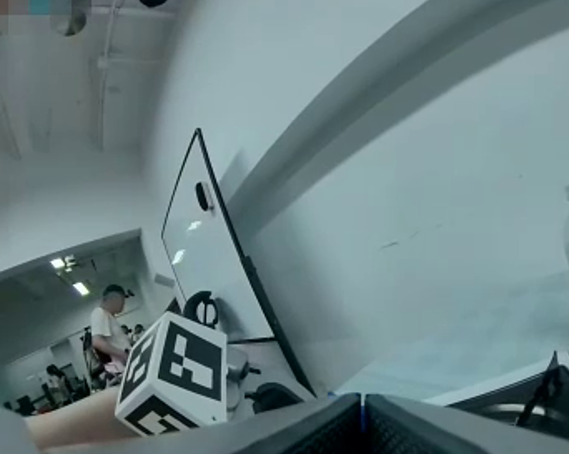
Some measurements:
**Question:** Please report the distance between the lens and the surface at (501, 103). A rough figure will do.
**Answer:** Depth: 0.45 m.

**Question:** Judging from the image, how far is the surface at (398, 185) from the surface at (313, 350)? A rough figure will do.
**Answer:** roughly 0.99 m

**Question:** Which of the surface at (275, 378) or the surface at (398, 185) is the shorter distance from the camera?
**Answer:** Closer: the surface at (275, 378)

